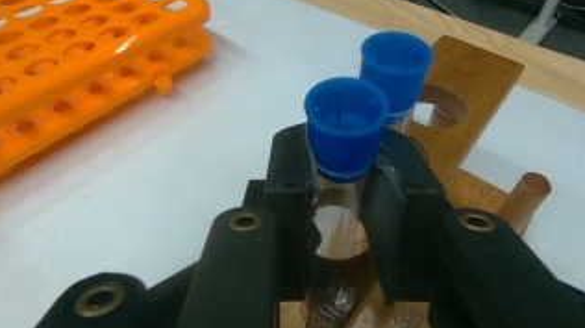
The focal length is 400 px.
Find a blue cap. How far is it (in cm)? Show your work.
Pixel: (345, 104)
Edge pixels: (342, 79), (353, 178)
Span in the image = √((353 - 342)² + (178 - 79)²) = 100 px
True span ≈ 2.0 cm
Depth = focal length × true span / span in the image = 400 × 2.0 / 100 = 8.0 cm
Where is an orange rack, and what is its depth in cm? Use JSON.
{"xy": [28, 60], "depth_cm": 22.3}
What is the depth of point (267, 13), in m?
0.351
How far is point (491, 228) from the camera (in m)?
0.068
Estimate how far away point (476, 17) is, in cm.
157.9
